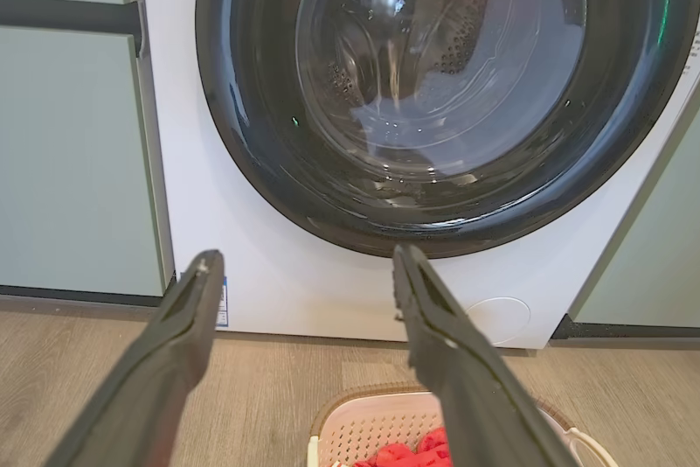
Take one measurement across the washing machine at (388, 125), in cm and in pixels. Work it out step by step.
Actual size: about 59.5 cm
Opposite edges: (157, 125), (673, 125)
Apparent size = 673 - 157 = 516 px
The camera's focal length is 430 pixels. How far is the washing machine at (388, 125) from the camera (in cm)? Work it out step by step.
Depth = focal length * actual size / apparent size = 430 * 59.5 / 516 = 49.6 cm
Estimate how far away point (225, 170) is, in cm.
51.5
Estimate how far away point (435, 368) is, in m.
0.079
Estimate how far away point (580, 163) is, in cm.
47.3
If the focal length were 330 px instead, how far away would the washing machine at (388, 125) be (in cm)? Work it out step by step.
Depth = focal length * actual size / apparent size = 330 * 59.5 / 516 = 38.1 cm
